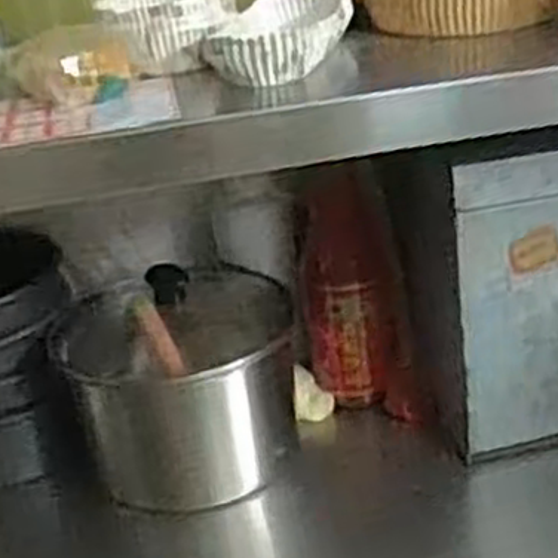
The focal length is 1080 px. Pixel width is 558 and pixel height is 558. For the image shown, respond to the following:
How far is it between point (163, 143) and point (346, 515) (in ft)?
1.170

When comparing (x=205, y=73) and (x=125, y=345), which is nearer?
(x=205, y=73)

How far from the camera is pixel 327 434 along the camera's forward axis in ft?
3.046

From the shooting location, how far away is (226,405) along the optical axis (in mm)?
855

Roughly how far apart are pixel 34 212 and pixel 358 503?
36.9cm

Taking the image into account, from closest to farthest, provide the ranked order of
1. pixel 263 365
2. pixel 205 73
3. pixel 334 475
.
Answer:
pixel 205 73 → pixel 263 365 → pixel 334 475

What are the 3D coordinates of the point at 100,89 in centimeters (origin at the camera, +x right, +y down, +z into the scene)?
(-11.1, -11.8, 70.0)

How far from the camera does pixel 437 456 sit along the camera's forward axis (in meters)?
0.908

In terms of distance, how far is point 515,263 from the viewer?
769 millimetres

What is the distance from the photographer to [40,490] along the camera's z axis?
2.946 ft

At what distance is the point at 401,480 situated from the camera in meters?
0.921

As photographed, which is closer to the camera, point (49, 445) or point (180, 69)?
point (180, 69)

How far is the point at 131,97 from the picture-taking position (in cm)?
70.0

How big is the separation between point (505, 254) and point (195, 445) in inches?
11.48

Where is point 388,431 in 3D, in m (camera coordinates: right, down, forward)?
(0.094, 0.131, 0.918)

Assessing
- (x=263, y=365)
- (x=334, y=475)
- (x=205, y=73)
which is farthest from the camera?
(x=334, y=475)

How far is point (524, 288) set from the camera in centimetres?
77.8

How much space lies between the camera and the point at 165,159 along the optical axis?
92.6 centimetres

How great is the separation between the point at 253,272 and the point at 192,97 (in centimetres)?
22.5

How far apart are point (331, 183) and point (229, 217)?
108 millimetres

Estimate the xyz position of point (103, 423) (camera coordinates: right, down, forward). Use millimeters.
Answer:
(-135, 112, 843)

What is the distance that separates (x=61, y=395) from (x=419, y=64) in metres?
0.384

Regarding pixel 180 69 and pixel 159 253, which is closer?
pixel 180 69
